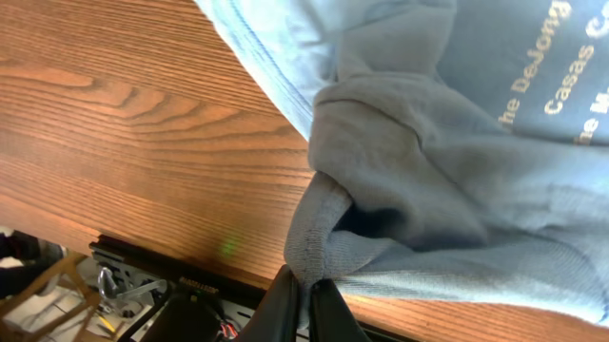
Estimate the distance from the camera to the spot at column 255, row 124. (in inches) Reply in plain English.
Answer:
Depth: 9.1 inches.
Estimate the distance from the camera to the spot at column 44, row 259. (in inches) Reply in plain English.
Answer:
Depth: 58.5 inches.
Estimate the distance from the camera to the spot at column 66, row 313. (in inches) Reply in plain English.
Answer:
Depth: 64.3 inches.
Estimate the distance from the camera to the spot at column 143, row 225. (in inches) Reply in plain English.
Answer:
Depth: 13.4 inches.
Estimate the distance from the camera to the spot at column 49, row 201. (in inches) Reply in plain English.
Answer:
Depth: 14.7 inches.
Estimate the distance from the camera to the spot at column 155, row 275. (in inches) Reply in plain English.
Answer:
Depth: 13.3 inches.
